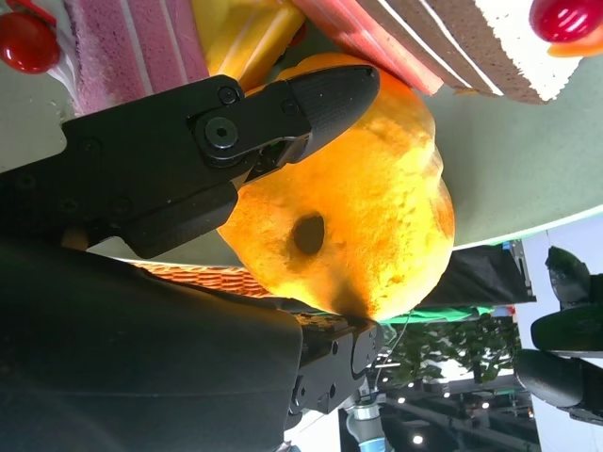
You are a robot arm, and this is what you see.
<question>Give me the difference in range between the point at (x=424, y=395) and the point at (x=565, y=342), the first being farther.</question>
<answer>5.60 metres</answer>
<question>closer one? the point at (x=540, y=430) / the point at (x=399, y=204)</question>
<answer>the point at (x=399, y=204)</answer>
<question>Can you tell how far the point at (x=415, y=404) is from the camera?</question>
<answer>5.83 metres</answer>
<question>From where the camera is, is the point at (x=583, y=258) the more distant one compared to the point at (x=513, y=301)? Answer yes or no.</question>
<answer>yes</answer>
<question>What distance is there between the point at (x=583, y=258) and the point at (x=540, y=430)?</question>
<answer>1.07 metres</answer>
